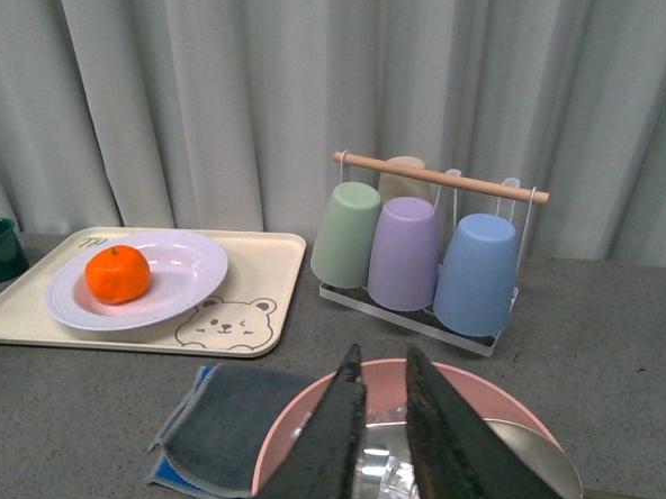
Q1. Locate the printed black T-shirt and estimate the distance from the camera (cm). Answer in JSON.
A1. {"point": null, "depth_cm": null}

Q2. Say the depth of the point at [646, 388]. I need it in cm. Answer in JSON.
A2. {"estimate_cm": 45.8}

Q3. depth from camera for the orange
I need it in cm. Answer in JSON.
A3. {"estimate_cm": 56.0}

